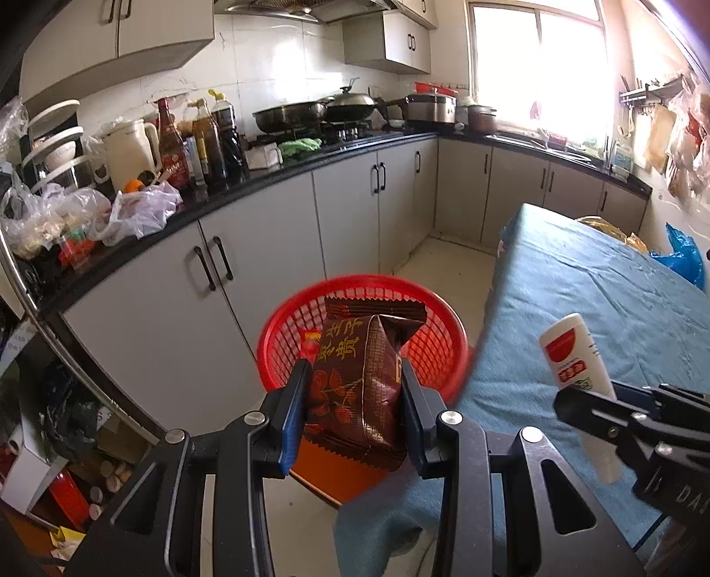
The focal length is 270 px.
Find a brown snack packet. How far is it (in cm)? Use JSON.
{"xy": [353, 419], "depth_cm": 8.7}
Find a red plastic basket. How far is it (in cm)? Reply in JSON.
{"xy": [437, 353], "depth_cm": 28.9}
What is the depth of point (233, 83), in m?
0.845
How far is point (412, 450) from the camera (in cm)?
7.6
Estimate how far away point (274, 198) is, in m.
0.697
